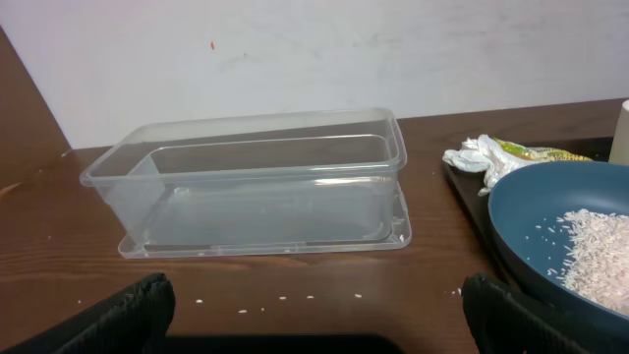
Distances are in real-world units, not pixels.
The Euclidean distance from pixel 257,114 to pixel 282,254 measures 35 centimetres.
Pixel 257,114 has a depth from the camera of 61 centimetres.
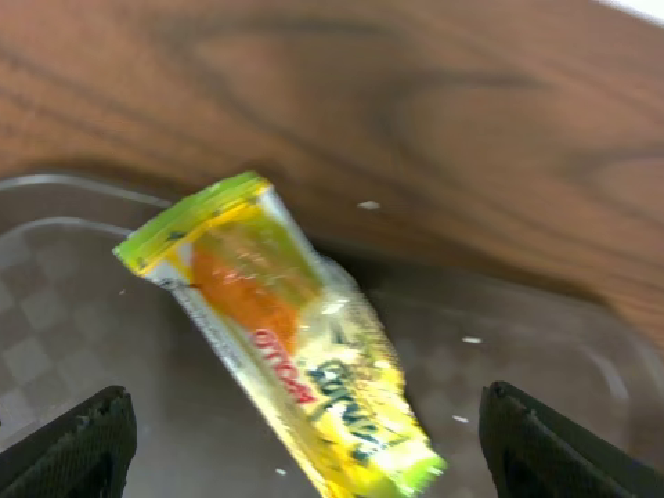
The Euclidean distance from pixel 145,187 to pixel 256,83 measures 7 centimetres.
Pixel 614,174 has a depth from the camera of 24 centimetres.
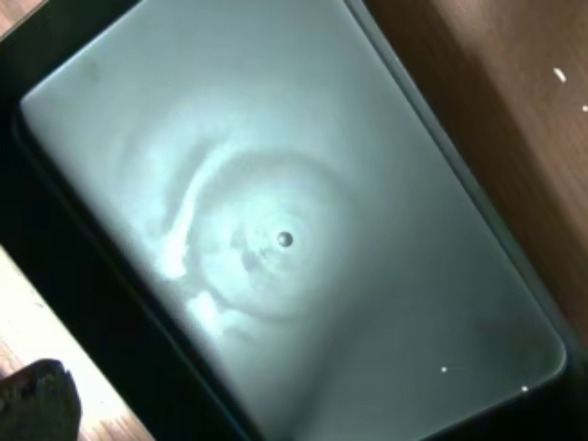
The Euclidean distance from pixel 360,103 to pixel 364,225 measures 6 centimetres.
Pixel 44,218 has a depth from the camera of 29 centimetres.
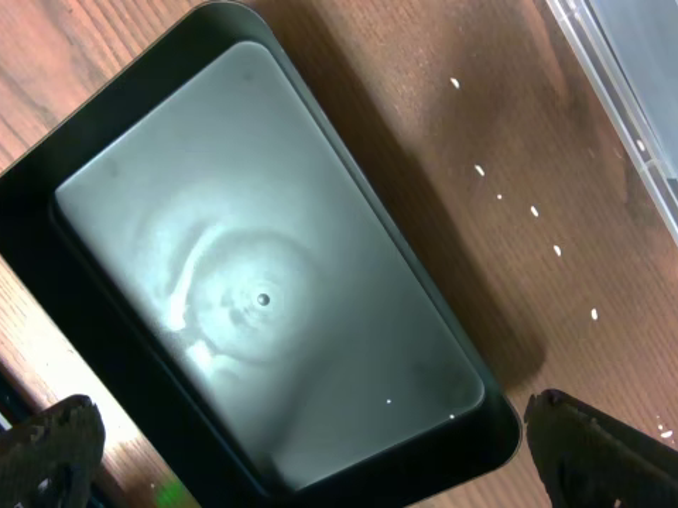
The Euclidean distance from pixel 383,79 to pixel 514,469 measures 25 centimetres.
Pixel 430,246 has a depth from the camera of 26 centimetres.
